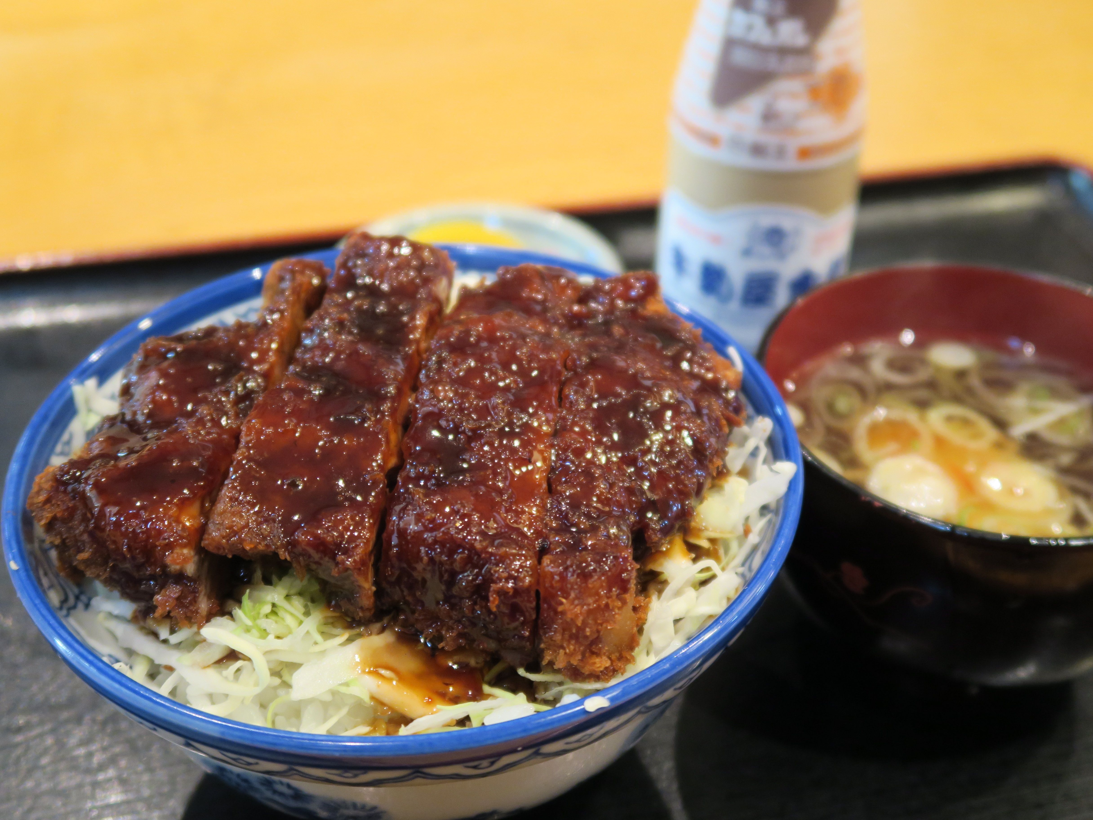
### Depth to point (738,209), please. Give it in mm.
It's about 347 millimeters away.

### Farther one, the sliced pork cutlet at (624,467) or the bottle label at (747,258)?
I think the bottle label.

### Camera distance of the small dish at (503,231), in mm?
About 404 millimeters from the camera.

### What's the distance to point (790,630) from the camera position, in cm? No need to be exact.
Close to 29 centimeters.

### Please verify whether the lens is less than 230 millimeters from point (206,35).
no

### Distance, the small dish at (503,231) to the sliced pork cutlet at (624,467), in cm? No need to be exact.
It comes to 19 centimeters.

